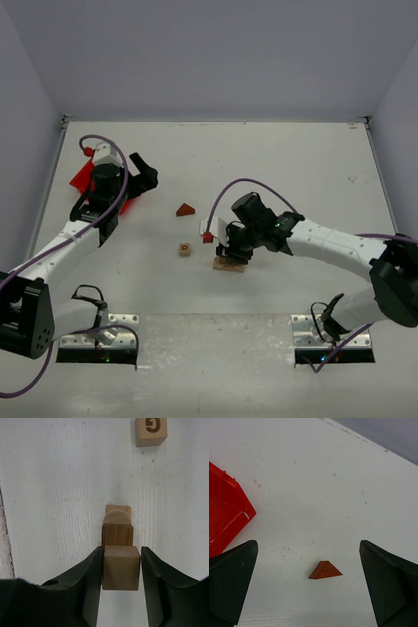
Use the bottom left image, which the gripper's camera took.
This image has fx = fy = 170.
Q1. Which side of the fingers is the darker brown block located at x=117, y=535 on, and how far over?
A1. 0.005m left.

Q2. Determine the axial distance between the fingertips and the darker brown block located at x=117, y=535.
A2. Approx. 0.014m.

Q3. the light wooden cube located at x=121, y=567 less than 0.01m from the end effector fingertips
(Y/N)
A3. N.

